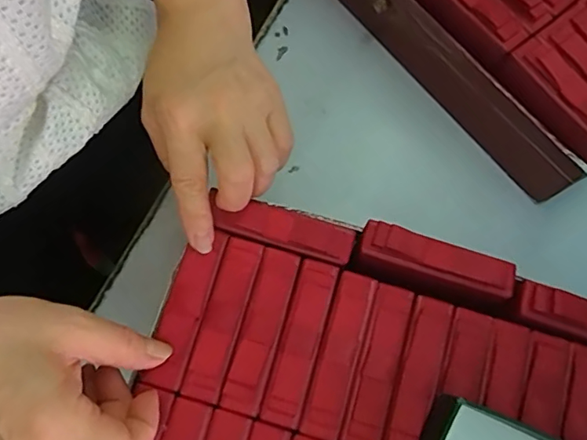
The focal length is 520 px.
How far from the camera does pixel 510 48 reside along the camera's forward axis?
0.34 metres

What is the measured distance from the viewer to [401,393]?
27.5 centimetres

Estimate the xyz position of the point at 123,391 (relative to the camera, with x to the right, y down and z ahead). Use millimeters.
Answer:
(-88, 90, 270)

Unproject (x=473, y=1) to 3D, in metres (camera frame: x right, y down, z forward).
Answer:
(0.121, -0.146, 0.344)

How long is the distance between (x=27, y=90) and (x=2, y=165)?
7.4 cm

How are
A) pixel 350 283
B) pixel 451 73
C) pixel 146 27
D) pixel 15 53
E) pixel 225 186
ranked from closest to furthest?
pixel 15 53 → pixel 225 186 → pixel 350 283 → pixel 146 27 → pixel 451 73

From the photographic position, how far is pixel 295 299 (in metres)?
0.29

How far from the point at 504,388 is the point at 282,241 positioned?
5.72 inches

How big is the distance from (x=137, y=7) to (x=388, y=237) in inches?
8.63

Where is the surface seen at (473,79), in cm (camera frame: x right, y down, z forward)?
(13.0, -10.1, 37.0)

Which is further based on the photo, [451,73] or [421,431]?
[451,73]

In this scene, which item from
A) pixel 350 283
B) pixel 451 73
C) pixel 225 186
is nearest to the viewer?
pixel 225 186

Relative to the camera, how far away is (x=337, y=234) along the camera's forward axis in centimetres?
30.2

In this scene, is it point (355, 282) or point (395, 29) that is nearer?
point (355, 282)

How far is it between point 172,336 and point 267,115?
132 millimetres

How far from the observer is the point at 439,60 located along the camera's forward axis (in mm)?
387

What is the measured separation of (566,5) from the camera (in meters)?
0.34

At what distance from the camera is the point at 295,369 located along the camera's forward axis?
0.28 m

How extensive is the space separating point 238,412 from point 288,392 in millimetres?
28

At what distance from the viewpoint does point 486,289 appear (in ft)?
0.95

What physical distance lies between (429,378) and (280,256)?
105 millimetres

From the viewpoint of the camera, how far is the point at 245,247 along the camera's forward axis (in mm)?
297

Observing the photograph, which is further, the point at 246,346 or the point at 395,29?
the point at 395,29
